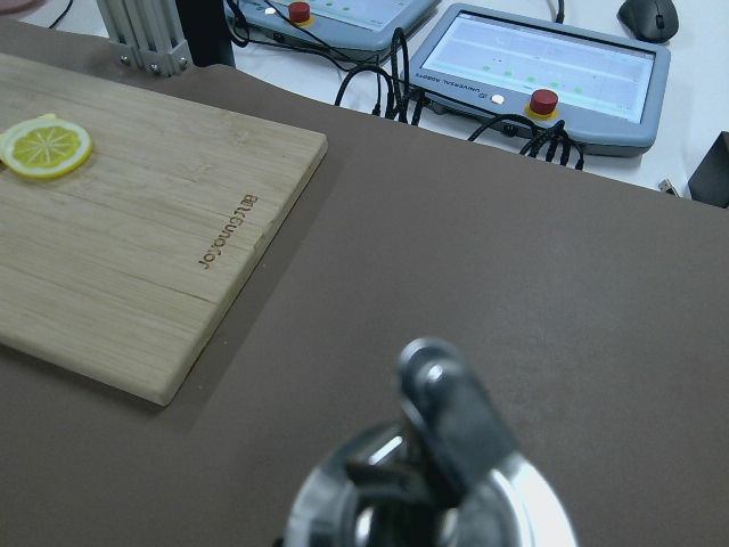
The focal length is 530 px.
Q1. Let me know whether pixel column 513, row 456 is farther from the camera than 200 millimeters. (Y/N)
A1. Y

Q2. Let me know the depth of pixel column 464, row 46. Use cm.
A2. Approximately 67.2 centimeters

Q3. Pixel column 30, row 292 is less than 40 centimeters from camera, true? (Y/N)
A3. Y

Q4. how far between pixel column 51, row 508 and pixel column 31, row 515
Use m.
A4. Approximately 0.010 meters

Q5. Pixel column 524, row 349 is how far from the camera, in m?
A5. Approximately 0.323 meters

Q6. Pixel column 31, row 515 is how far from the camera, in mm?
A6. Approximately 261 millimeters

